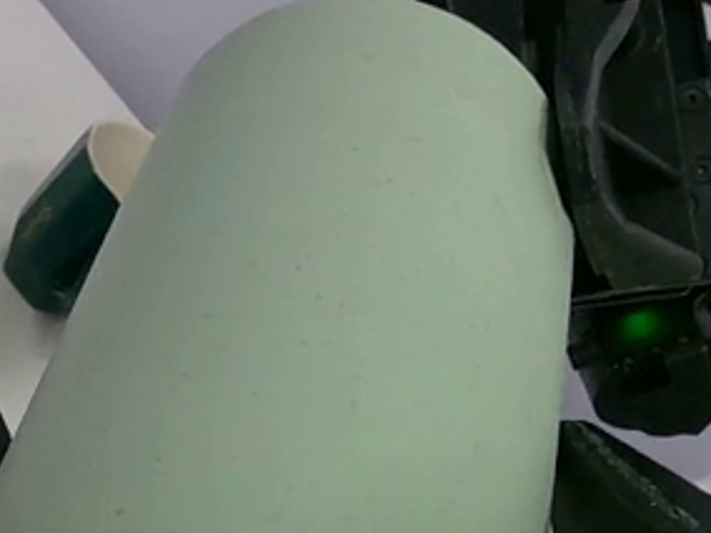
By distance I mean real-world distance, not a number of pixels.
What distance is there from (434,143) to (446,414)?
4.8cm

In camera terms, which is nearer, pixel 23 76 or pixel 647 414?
pixel 647 414

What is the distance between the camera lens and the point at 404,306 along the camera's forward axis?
11.6 cm

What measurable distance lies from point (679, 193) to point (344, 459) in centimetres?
15.6

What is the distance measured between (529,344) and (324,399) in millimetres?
37

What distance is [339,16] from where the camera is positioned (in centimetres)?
16.9

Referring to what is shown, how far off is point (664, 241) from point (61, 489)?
0.491ft

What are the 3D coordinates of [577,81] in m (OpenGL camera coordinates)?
(0.041, 0.034, -0.187)

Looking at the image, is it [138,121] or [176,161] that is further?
[138,121]

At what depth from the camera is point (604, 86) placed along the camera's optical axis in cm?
24.1

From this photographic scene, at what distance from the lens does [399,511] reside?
9.6 centimetres

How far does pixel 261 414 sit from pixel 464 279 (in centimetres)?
3.7

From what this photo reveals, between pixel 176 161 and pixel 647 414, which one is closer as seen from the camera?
pixel 176 161

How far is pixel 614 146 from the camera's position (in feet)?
0.697

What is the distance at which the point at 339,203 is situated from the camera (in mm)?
126

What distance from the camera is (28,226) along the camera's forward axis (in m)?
0.583

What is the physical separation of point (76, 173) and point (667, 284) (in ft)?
1.353

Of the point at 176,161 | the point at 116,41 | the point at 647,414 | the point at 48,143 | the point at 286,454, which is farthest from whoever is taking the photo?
the point at 116,41

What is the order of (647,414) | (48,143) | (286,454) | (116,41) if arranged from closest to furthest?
1. (286,454)
2. (647,414)
3. (48,143)
4. (116,41)

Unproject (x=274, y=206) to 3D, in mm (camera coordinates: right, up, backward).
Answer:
(-10, 7, -124)

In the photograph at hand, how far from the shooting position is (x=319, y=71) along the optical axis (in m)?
0.153

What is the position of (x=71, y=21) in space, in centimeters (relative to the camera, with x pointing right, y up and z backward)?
(-25.8, 22.1, -88.7)

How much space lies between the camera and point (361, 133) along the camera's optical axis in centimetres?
13.9
